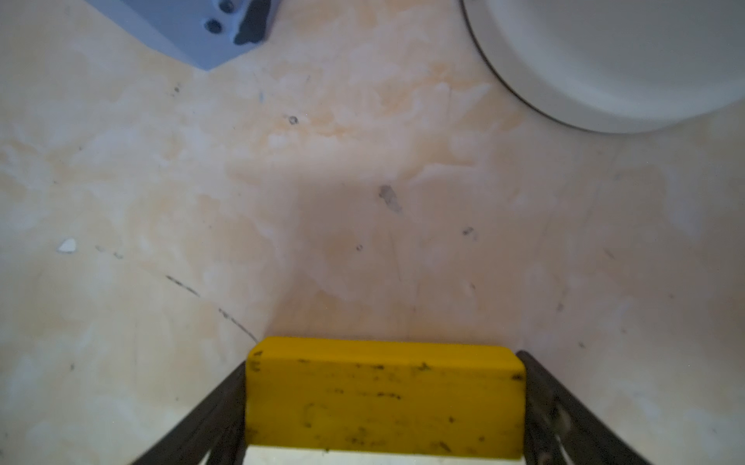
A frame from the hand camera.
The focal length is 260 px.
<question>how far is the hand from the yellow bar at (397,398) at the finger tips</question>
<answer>About 1.9 centimeters straight-line.</answer>
